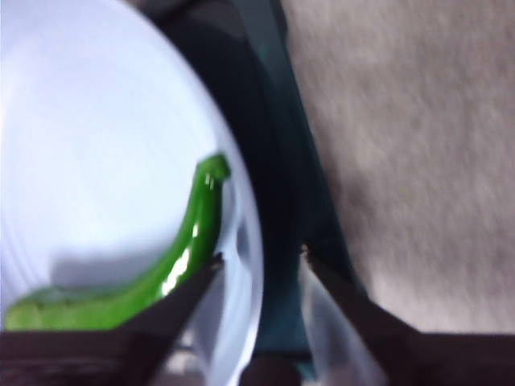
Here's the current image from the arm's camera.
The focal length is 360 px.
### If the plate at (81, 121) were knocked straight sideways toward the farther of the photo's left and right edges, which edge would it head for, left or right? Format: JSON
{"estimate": "right"}

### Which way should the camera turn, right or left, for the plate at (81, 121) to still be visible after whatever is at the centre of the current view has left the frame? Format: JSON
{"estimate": "left"}

